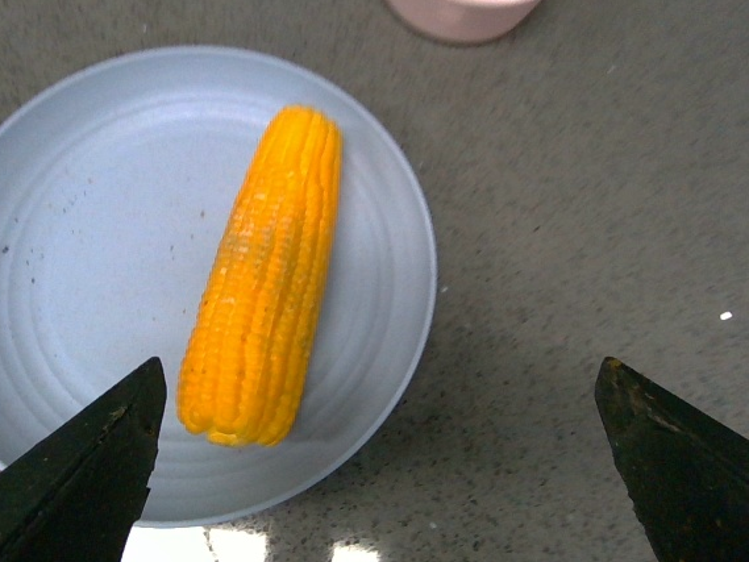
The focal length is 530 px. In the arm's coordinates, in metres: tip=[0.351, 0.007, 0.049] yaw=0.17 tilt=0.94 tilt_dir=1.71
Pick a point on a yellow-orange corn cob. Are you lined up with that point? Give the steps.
Yellow-orange corn cob: pixel (244, 366)
Spot straight below the gripper: (330, 433)
Error right in the image ≈ -0.034 m
Error up in the image ≈ 0.019 m
Image right, in the arm's axes = (cos(yaw), sin(yaw)) = (cos(0.17), sin(0.17)) = (0.986, 0.169)
Image up, in the arm's axes = (-sin(yaw), cos(yaw)) = (-0.169, 0.986)
Move = error right × image right + error up × image up = -0.034 × (0.986, 0.169) + 0.019 × (-0.169, 0.986) = (-0.037, 0.013) m
Target = tip + move = (0.351, 0.007) + (-0.037, 0.013) = (0.314, 0.020) m
Length of the move = √((-0.037)² + 0.013²) = 0.039 m
Lined up (within 0.02 m)? 0.039 ≥ 0.02, so no
